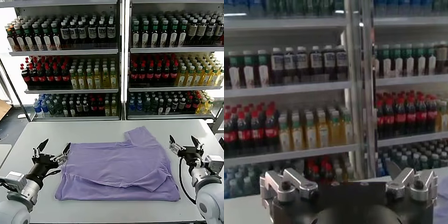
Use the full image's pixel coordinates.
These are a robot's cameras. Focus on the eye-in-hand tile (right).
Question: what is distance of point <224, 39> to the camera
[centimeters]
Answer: Roughly 127.8 cm.

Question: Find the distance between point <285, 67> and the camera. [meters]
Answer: Roughly 1.085 m.

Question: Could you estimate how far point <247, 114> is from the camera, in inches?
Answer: Roughly 44.3 in.

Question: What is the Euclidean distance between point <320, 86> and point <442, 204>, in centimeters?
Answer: Roughly 78.3 cm.

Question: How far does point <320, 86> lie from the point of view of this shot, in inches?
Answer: Roughly 43.0 in.

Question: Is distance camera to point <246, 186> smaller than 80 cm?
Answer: Nope.

